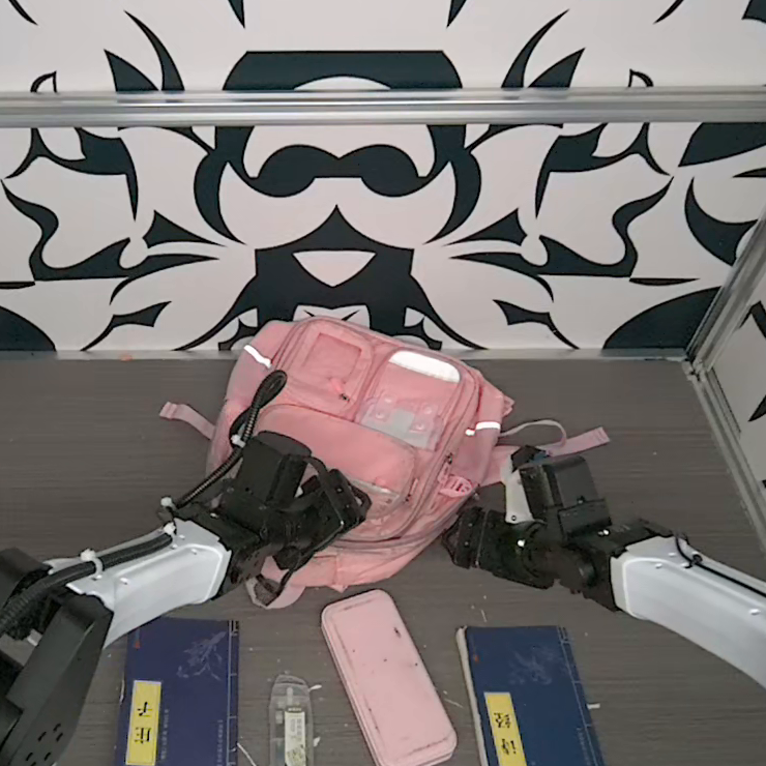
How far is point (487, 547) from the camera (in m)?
0.84
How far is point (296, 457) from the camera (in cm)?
74.3
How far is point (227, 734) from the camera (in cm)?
86.1
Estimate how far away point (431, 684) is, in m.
0.89
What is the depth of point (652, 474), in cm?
111.3
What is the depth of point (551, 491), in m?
0.75
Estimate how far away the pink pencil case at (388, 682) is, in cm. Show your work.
Actual size ≈ 9.7 cm
Edge pixels: (349, 701), (426, 663)
Size in the image = √((426 - 349)² + (701 - 663)²) = 86 px
Focal length ≈ 780 px
Distance from the camera = focal length · actual size / size in the image = 780 · 9.7 / 86 = 88.0 cm
